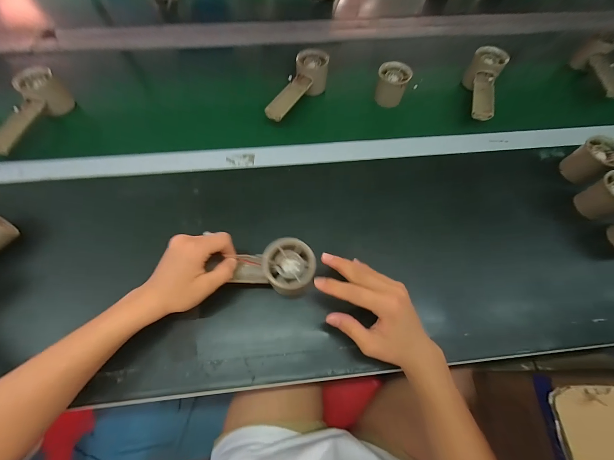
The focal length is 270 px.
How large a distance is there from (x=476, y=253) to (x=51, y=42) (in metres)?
0.929

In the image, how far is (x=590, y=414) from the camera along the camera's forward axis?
24.9cm

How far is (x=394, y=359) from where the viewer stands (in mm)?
274

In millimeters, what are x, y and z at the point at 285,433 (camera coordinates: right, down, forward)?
(-32, 312, 411)

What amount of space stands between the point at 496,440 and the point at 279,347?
460 millimetres

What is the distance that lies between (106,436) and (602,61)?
1.552 meters

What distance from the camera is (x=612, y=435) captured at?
0.781 ft

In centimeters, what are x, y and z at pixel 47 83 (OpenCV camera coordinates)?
(-43.3, -24.5, 44.9)

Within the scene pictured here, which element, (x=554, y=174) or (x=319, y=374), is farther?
(x=554, y=174)

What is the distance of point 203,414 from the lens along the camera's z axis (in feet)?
2.935

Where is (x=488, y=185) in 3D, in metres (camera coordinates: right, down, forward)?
(0.283, -0.069, 0.418)

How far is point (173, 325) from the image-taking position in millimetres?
318

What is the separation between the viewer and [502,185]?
1.370 ft

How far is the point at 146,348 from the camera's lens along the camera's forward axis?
30.9cm

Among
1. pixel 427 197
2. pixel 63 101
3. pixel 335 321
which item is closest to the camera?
pixel 335 321

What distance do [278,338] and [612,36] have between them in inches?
33.33

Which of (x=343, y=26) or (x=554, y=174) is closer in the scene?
(x=554, y=174)

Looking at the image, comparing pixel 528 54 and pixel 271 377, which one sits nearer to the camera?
pixel 271 377

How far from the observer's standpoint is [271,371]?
30.4cm

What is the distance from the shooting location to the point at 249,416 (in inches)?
17.46

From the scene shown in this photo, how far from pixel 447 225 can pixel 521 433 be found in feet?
1.178

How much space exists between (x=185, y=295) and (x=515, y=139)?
1.804ft

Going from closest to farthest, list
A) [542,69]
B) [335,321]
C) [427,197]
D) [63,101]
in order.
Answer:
[335,321], [427,197], [63,101], [542,69]
